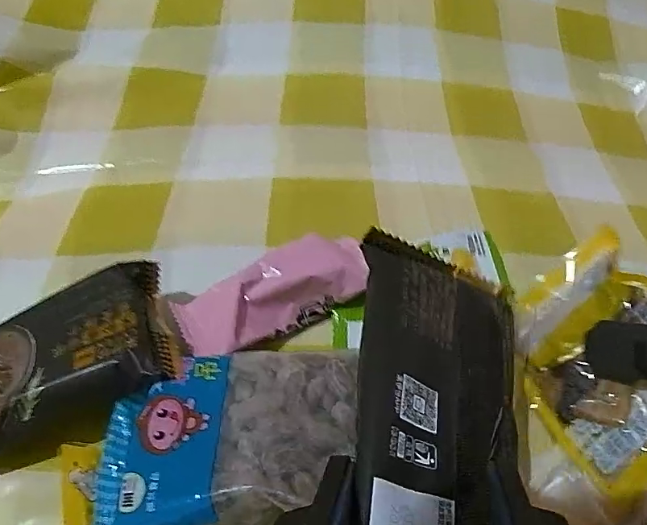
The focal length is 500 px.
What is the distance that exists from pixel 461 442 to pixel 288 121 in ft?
0.798

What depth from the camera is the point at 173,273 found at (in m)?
0.223

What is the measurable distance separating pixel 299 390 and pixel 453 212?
152 millimetres

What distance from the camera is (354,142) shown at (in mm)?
298

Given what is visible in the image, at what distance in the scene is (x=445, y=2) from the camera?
361 millimetres

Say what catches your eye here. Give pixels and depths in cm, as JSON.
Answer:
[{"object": "black snack packet", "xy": [427, 398], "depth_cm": 12.0}]

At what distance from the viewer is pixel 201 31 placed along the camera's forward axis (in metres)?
0.346

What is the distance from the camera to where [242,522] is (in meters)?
0.122

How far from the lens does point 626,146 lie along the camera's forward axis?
1.054ft

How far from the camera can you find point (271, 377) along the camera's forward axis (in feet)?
0.505

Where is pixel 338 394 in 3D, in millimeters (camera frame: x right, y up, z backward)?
(4, -40, -149)

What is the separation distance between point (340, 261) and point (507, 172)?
15.2 cm

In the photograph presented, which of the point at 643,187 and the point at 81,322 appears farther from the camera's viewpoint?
the point at 643,187

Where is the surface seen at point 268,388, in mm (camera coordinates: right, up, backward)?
(-18, -38, -150)

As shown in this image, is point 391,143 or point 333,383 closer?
point 333,383

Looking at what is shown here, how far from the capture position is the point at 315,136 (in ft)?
0.981

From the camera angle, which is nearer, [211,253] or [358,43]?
[211,253]

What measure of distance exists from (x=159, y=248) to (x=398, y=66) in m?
0.217
